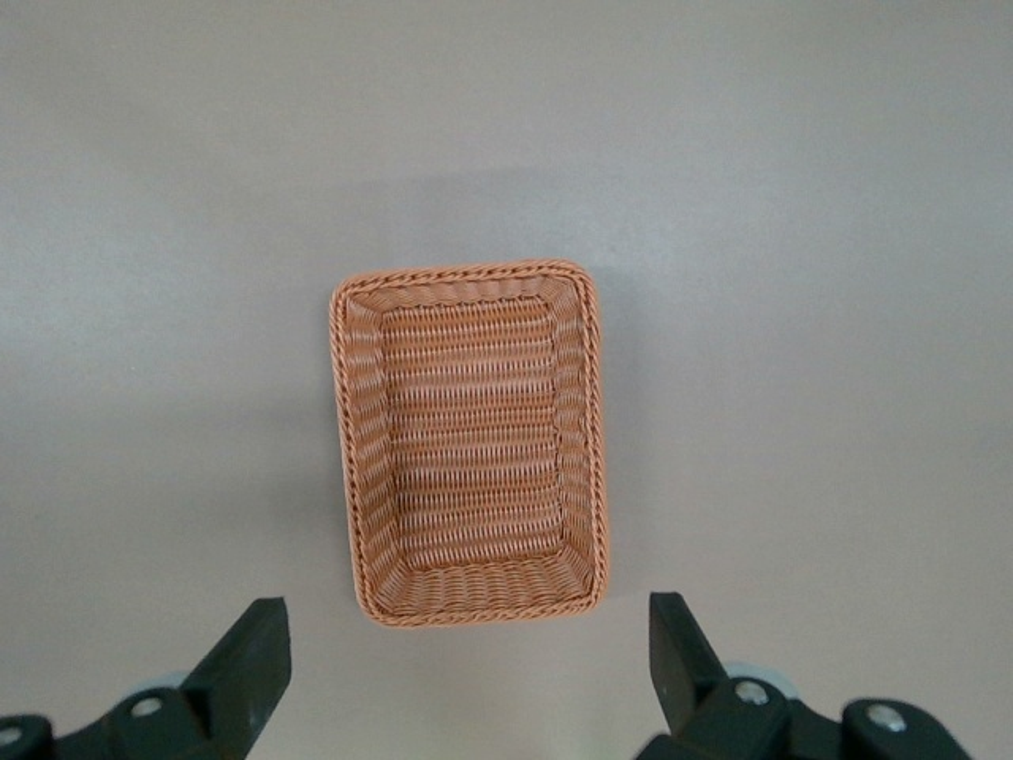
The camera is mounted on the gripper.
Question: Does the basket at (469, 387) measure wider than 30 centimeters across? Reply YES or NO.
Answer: NO

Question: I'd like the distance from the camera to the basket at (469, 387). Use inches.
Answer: 24.5 inches

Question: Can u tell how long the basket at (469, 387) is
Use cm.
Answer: 33.9 centimeters

